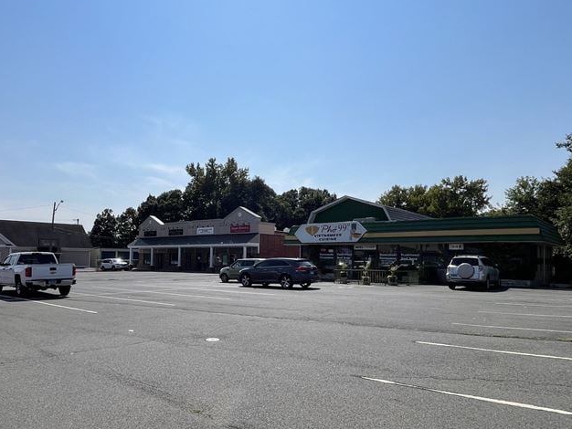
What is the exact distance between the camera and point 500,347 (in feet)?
29.1

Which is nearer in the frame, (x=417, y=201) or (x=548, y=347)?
(x=548, y=347)

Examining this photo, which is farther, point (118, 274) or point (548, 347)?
point (118, 274)

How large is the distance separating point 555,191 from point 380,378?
49.1 metres

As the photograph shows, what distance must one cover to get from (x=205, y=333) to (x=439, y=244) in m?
27.9

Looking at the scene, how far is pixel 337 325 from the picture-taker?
11.5m

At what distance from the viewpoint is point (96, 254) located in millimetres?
74640

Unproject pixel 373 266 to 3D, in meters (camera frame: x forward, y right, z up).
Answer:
(36.46, 6.88, -4.28)

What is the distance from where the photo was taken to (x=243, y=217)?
54.2m

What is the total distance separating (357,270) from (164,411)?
104 feet

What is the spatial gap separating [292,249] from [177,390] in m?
50.7

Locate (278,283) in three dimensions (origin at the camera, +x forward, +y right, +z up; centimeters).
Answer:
(2749, -52, -429)

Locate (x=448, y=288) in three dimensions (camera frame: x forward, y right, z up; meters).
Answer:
(27.54, 9.59, -4.51)

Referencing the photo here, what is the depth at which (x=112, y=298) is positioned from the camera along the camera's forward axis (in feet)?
61.8

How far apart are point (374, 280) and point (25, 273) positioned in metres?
23.6

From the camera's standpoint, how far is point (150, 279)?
35985 millimetres

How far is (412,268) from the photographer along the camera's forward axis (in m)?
34.0

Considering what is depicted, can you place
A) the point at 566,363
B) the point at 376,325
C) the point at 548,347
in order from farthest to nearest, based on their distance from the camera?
the point at 376,325 > the point at 548,347 > the point at 566,363

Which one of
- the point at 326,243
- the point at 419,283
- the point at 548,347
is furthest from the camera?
the point at 326,243

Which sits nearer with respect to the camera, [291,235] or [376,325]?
[376,325]

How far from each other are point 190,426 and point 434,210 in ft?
210

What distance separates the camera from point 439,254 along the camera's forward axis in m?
34.6

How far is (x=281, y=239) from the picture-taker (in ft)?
182
